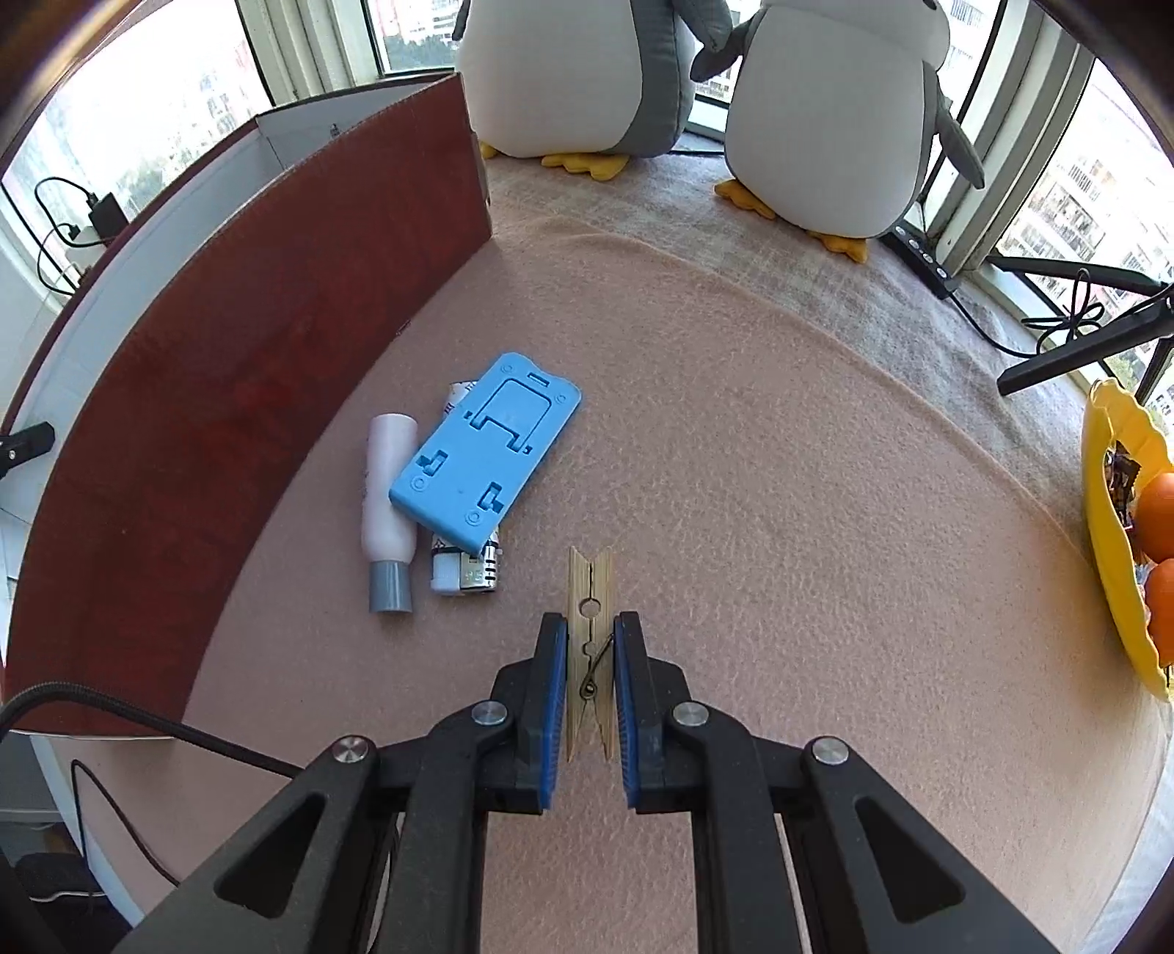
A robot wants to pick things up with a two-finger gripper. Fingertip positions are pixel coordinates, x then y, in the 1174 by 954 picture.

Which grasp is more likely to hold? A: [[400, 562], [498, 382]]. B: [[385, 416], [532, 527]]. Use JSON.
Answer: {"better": "B", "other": "too_narrow"}

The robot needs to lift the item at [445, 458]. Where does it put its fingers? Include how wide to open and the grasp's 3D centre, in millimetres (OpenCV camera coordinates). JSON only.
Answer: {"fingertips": [[353, 483], [526, 544]], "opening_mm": 74, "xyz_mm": [-56, 1, 154]}

